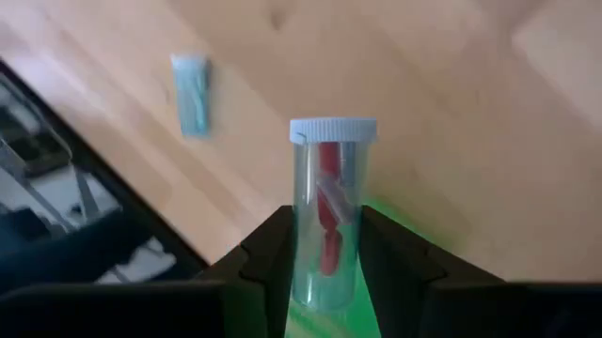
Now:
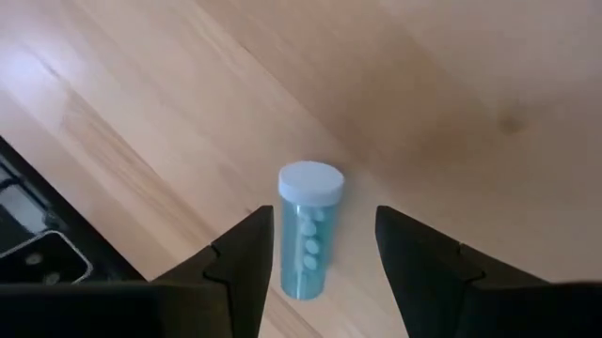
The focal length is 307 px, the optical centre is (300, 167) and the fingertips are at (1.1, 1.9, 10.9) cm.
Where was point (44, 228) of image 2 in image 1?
[39, 129]
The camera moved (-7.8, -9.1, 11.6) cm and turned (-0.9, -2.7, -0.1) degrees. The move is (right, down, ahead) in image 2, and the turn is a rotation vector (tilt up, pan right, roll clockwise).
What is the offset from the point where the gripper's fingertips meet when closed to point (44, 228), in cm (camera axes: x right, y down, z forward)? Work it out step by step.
In image 1: (39, 129)
Lens distortion: small
Corrected for the turn = (39, 129) rotated by (0.9, 2.7, 0.1) degrees = (63, 125)
Disparity in y = 125 - 228 = -103 px
Pixels from centre = 125 - 167 = -42 px
Depth = (focal length * move down - pixels from centre * move ahead) / disparity = (307 * (-9.1) - (-42) * 11.6) / (-103) = (-2793.7 - (-487.2)) / (-103) = -2306.5 / (-103) = 22.4 cm
Right of the camera ~ -18.9 cm
Down from the camera ~ 4.5 cm
From the fingertips = (right, down, depth) - fingertips = (-18.9, 4.5, 22.4) - (1.1, 1.9, 10.9) = (-20.0, 2.6, 11.5) cm
Would closing now pinch that exact spot? no
